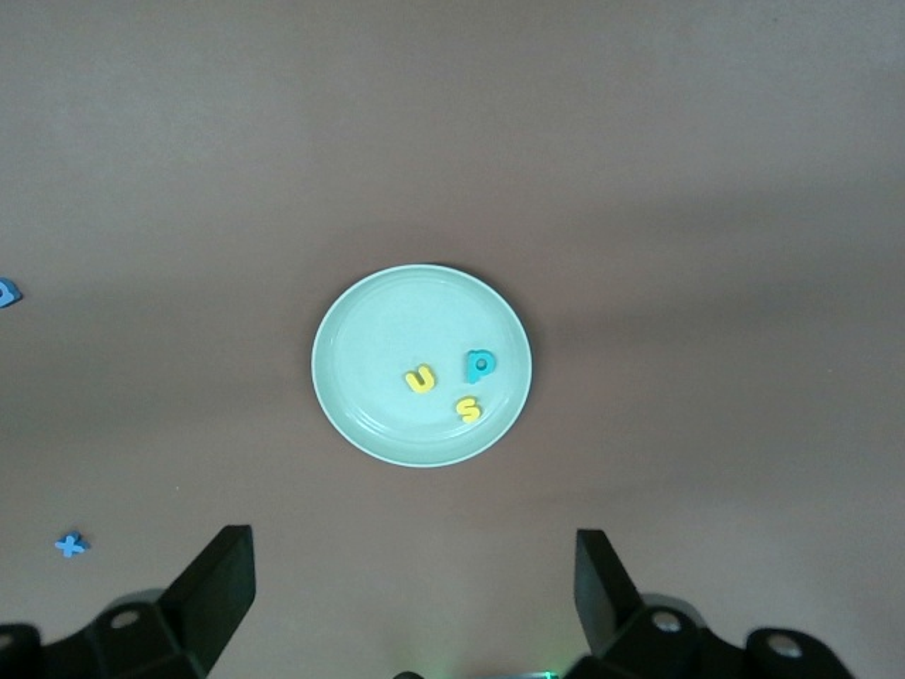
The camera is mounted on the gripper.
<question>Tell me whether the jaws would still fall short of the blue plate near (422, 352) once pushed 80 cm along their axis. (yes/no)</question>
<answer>No</answer>
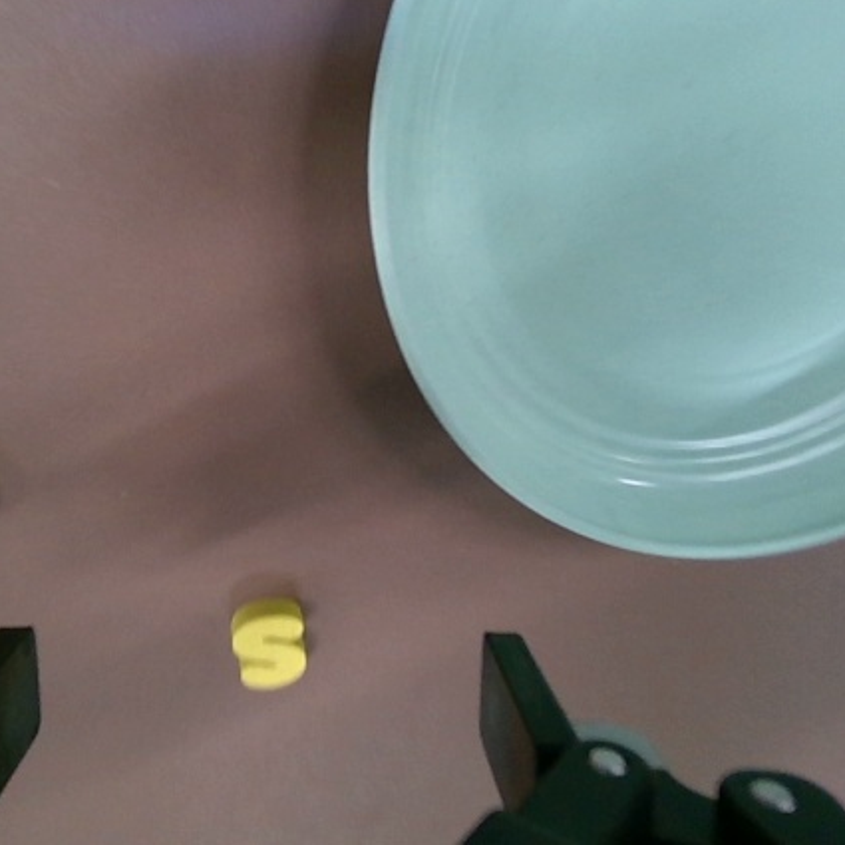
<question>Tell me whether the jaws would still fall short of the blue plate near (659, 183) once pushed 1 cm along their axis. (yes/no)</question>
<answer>Yes</answer>
